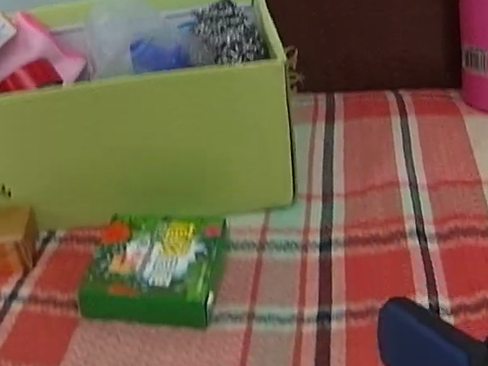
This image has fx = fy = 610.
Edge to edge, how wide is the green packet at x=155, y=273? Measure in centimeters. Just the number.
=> 6.2
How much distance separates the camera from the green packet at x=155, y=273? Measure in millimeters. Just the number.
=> 274
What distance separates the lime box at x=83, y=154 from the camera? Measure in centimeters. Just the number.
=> 31.3
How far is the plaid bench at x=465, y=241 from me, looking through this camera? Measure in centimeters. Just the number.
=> 27.8
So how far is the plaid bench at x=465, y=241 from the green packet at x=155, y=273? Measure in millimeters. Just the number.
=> 155
